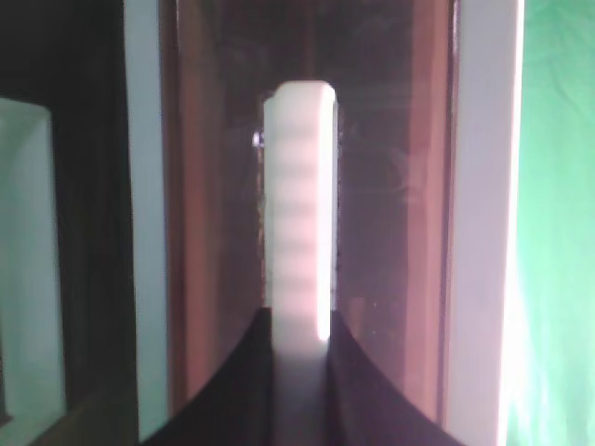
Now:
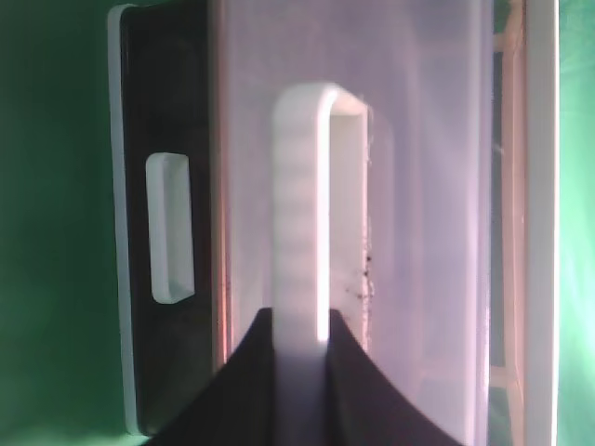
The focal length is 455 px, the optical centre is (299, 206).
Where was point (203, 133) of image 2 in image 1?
out of view
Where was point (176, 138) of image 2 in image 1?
out of view
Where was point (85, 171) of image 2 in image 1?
out of view
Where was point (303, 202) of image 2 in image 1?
moved
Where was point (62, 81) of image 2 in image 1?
out of view
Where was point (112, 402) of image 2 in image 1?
out of view
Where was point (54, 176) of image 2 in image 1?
out of view
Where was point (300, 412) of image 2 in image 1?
moved
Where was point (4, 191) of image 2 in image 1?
out of view
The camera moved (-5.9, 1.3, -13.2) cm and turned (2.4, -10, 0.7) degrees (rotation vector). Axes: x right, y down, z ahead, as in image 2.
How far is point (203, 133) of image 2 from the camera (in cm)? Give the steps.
Same point in image 1: out of view, so can't triangulate
Depth ≈ 30.7 cm
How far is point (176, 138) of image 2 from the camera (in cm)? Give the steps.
Same point in image 1: out of view, so can't triangulate
Depth ≈ 31.4 cm
